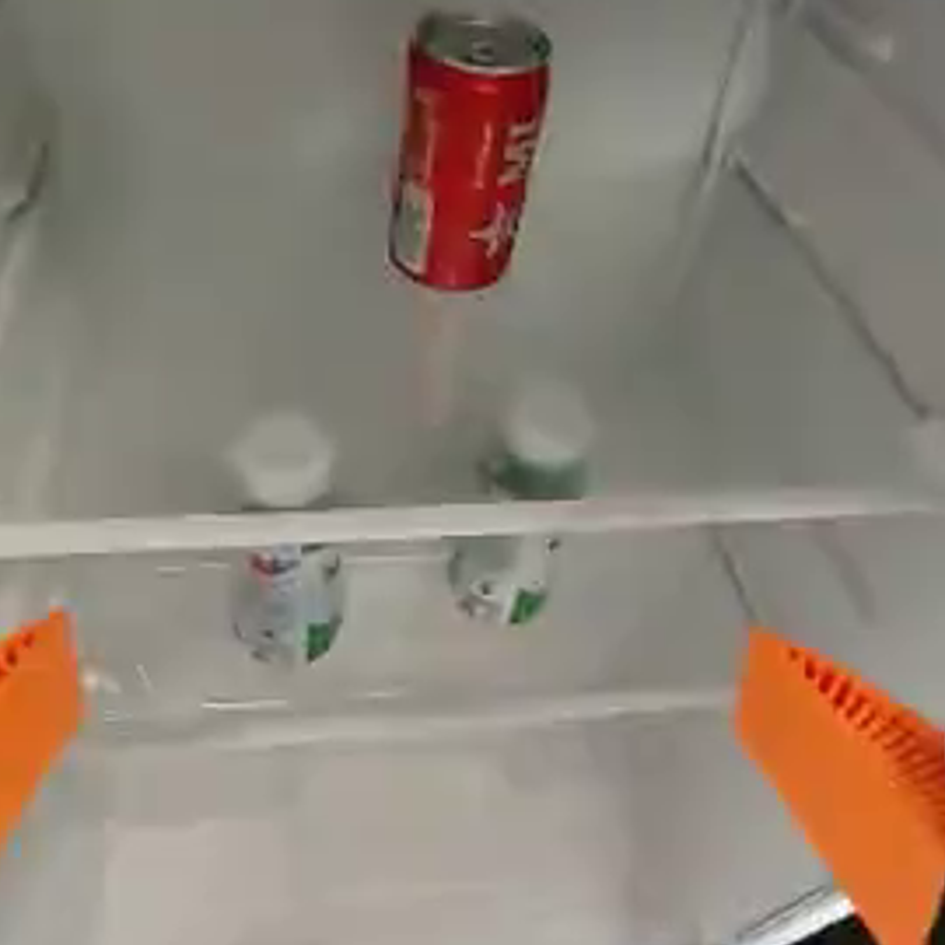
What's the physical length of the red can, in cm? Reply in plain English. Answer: In the real world, the longest dimension of the red can is about 11.2 cm.
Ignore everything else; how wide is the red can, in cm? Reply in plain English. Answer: The red can is approximately 5.5 cm in width.
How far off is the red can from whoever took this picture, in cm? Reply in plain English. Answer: The range from the camera to the red can is 33.6 cm.
